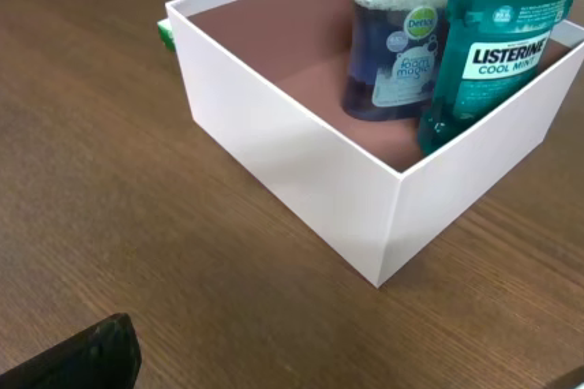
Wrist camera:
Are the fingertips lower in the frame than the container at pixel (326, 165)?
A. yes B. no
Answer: A
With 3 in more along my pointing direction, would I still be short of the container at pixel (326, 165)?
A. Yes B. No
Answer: A
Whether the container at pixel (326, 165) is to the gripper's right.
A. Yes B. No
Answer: B
